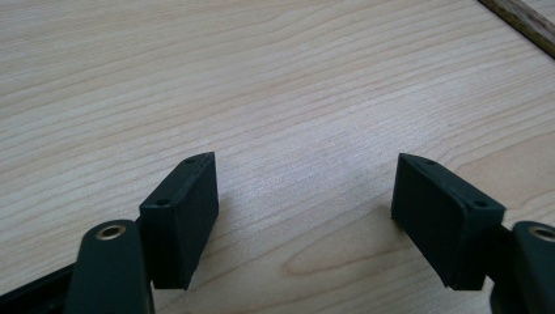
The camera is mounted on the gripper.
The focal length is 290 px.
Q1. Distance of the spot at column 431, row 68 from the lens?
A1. 0.145 m

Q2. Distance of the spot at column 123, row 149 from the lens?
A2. 0.122 m

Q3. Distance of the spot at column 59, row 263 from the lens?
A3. 0.100 m

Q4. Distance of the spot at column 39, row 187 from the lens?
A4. 0.114 m

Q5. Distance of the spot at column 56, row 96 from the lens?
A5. 0.137 m

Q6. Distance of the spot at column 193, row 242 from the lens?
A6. 0.073 m

